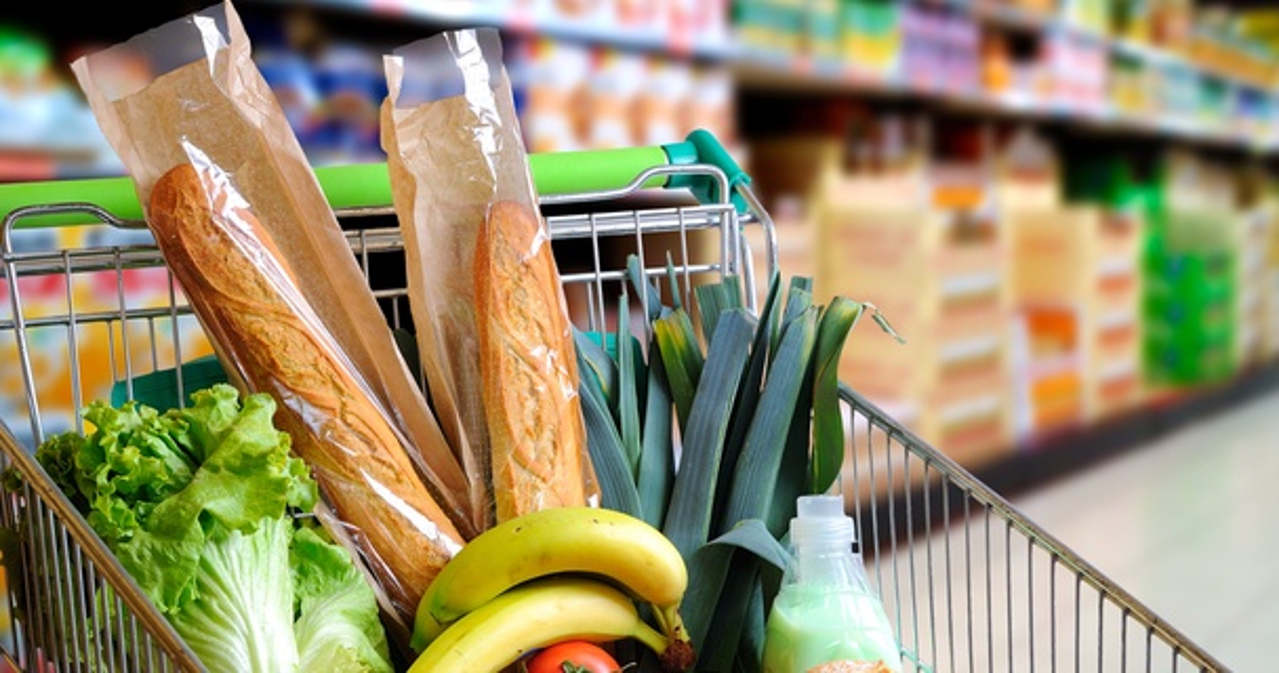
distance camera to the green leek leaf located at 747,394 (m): 1.77
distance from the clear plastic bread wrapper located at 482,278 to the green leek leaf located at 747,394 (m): 0.23
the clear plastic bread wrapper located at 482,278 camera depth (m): 1.72
